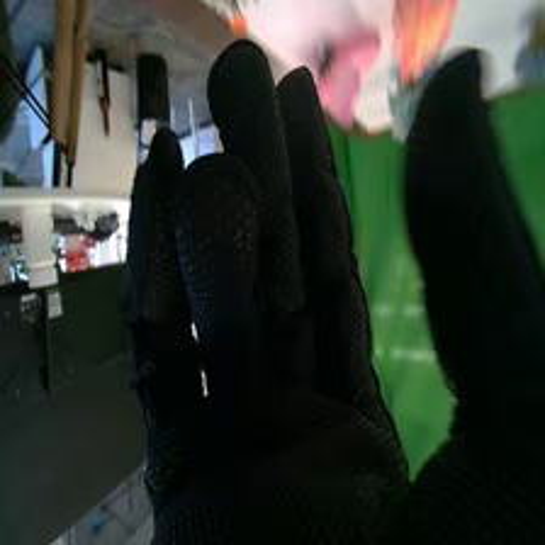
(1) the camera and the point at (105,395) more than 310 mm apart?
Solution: Yes
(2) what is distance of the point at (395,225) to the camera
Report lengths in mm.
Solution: ~1241 mm
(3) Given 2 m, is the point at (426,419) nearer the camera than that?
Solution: Yes
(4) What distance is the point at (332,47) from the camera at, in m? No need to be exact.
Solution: ~0.22 m
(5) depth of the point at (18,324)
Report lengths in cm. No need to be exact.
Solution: ~62 cm
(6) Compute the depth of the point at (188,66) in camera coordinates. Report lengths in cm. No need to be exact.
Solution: ~220 cm
